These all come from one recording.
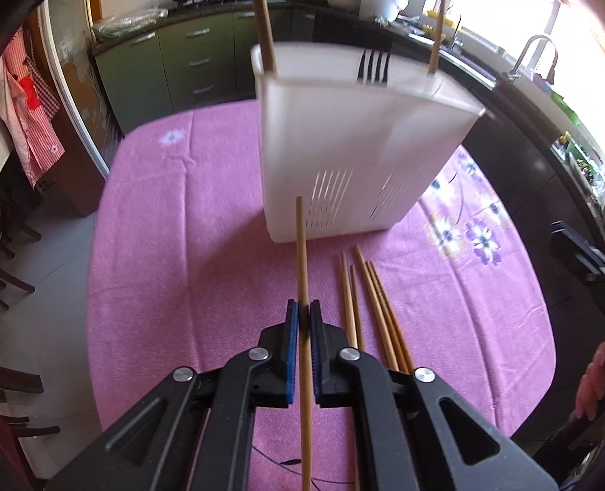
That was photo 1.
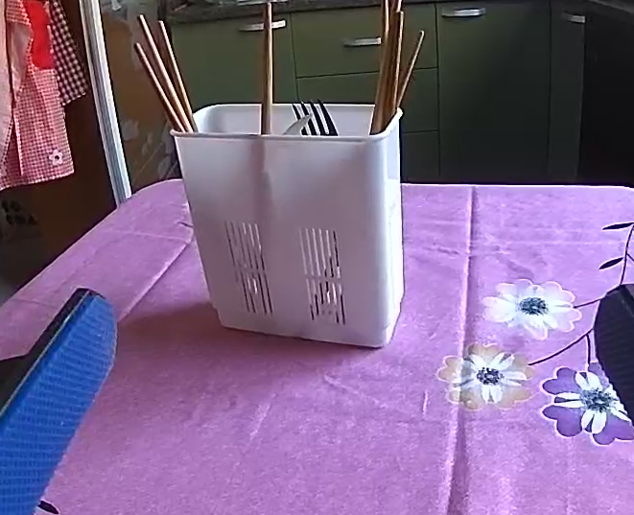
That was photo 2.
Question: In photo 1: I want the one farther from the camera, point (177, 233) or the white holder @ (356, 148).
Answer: Given point (177, 233) and the white holder @ (356, 148), the farther one from the lens is point (177, 233).

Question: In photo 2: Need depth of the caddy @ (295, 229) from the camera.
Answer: By my estimate, the caddy @ (295, 229) is 373 mm from the camera.

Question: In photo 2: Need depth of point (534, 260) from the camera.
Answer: In camera coordinates, point (534, 260) has a depth of 481 mm.

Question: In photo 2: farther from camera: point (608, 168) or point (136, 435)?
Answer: Checking point (608, 168) against point (136, 435), the farther from the camera turns out to be point (608, 168).

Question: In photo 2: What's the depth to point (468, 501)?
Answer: Point (468, 501) lies at roughly 289 mm from the camera.

